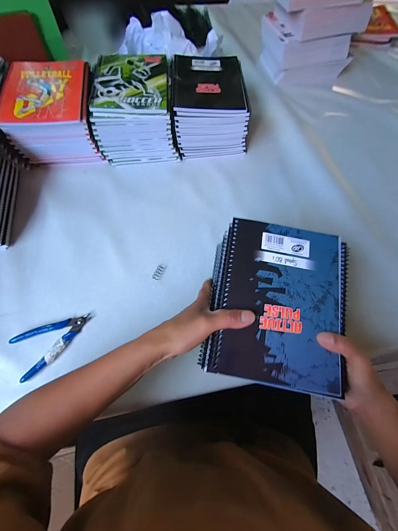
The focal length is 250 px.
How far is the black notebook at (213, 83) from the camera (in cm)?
53.8
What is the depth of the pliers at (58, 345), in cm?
39.3
